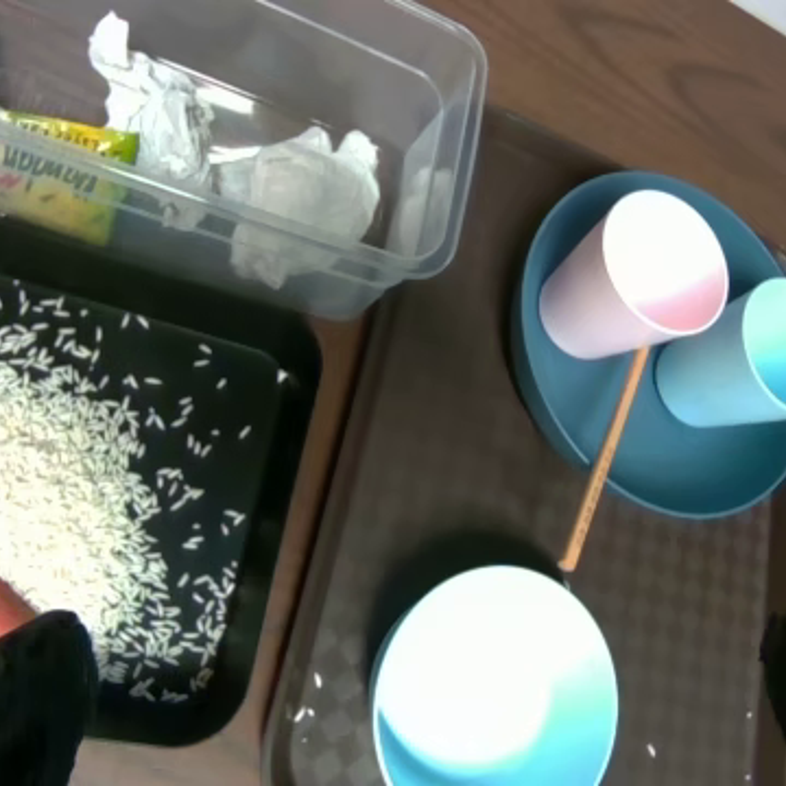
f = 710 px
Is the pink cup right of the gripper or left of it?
The lateral correction needed for the pink cup is to the right.
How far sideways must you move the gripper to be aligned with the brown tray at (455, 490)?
Lining my fingers up with the brown tray takes a sideways move of 0.7 inches right.
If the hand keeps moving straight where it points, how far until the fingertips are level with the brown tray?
In the pointing direction, the distance still to close between the jaws and the brown tray is 9.7 inches.
